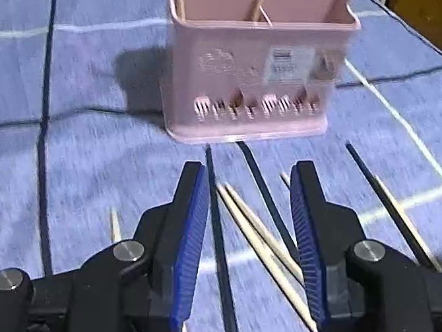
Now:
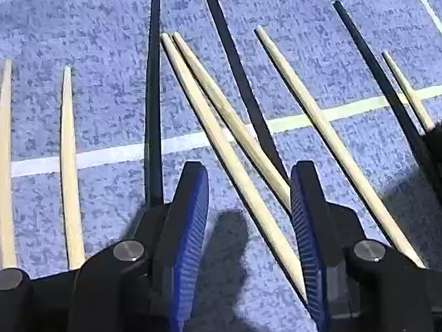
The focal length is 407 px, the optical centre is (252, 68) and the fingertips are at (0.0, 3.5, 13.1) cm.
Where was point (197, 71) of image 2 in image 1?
[244, 209]
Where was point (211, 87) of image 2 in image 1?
[254, 219]
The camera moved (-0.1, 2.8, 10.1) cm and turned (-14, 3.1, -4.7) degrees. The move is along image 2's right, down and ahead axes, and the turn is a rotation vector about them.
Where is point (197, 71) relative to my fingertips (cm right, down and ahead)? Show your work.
Match in image 1: (244, 209)
Lens distortion: too large to triangulate
Estimated depth ≈ 19.4 cm
Right of the camera = (x − centre x) × depth / focal length = (197 − 252) × 19.4 / 407 = -2.6 cm
Down from the camera = (y − centre y) × depth / focal length = (71 − 68) × 19.4 / 407 = 0.1 cm
Offset = (right, down, depth) − fingertips = (-2.6, 0.1, 19.4) − (0.0, 3.5, 13.1) = (-2.6, -3.4, 6.3) cm
Between the fingers? no
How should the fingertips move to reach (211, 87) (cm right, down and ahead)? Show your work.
Match in image 1: (254, 219)
Lens distortion: too large to triangulate
Estimated depth ≈ 19.0 cm
Right of the camera = (x − centre x) × depth / focal length = (211 − 252) × 19.0 / 407 = -1.9 cm
Down from the camera = (y − centre y) × depth / focal length = (87 − 68) × 19.0 / 407 = 0.9 cm
Offset = (right, down, depth) − fingertips = (-1.9, 0.9, 19.0) − (0.0, 3.5, 13.1) = (-1.9, -2.6, 5.9) cm
Between the fingers? no
